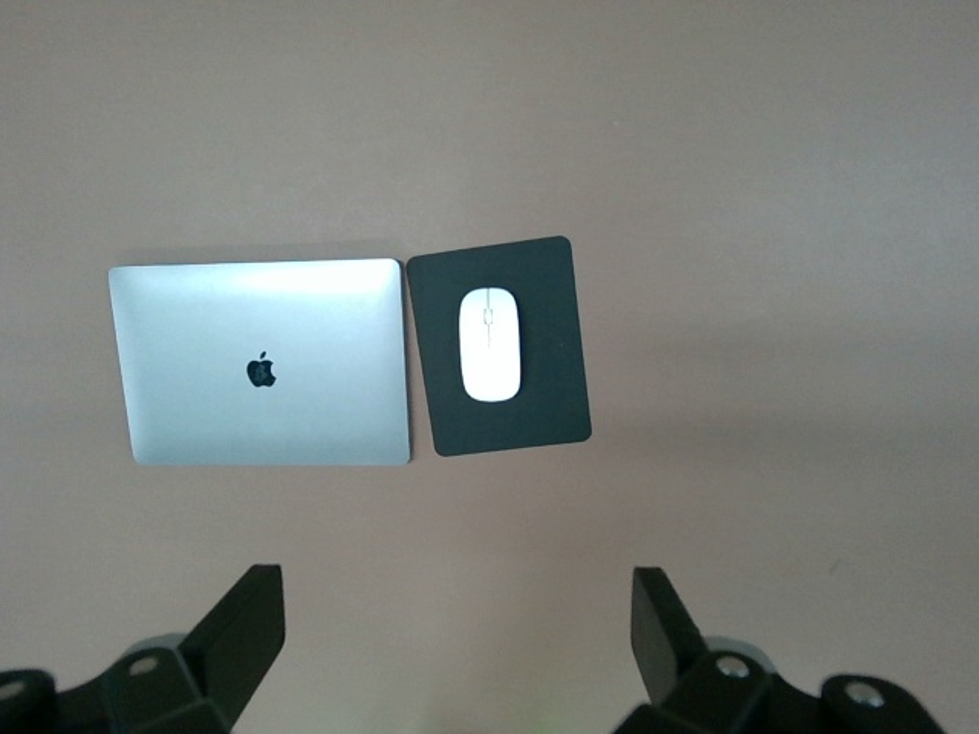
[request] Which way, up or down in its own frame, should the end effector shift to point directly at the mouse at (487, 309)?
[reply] Up.
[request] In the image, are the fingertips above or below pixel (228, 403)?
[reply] Below.
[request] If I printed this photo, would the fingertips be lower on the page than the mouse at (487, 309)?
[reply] Yes.
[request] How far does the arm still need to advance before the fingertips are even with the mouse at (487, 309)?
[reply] Roughly 0.42m.
